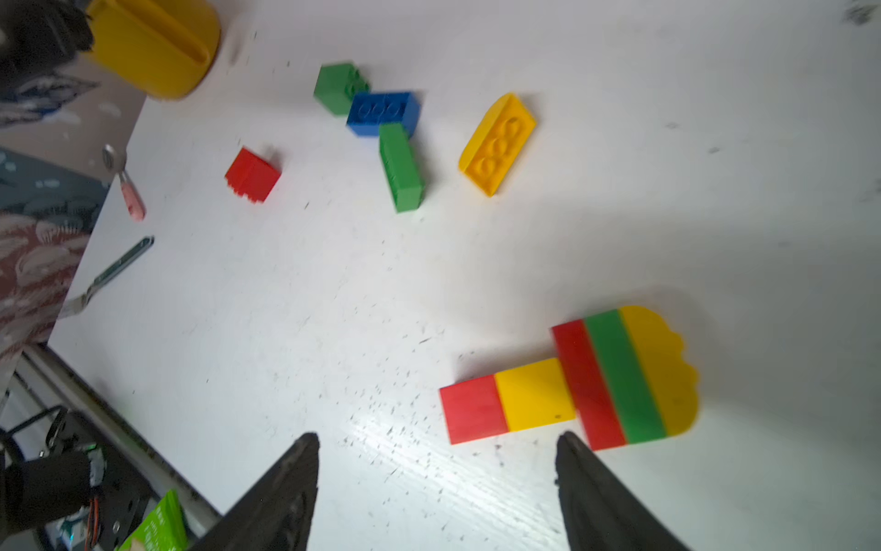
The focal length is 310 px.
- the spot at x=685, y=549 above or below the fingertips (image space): Below.
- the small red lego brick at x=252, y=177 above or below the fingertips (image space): Above.
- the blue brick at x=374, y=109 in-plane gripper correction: 6.2 cm left / 8.5 cm up.
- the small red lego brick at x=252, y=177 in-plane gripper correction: 20.0 cm left / 2.6 cm up.
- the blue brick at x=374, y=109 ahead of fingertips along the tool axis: 25.5 cm.
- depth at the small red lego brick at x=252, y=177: 32.8 cm.
